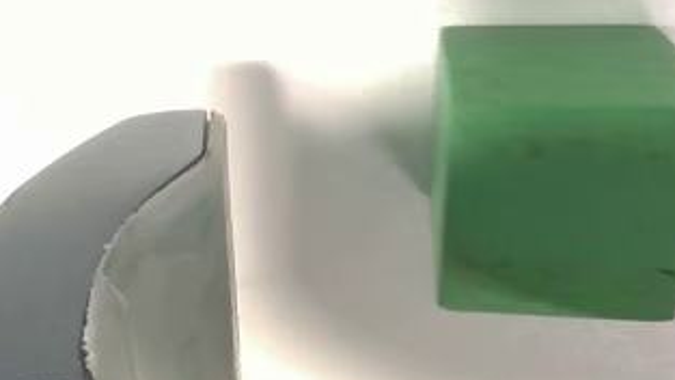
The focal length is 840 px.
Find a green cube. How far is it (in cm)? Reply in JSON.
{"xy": [576, 132], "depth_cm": 12.5}
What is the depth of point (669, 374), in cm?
19.2
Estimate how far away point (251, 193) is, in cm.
18.9
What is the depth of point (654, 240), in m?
0.13
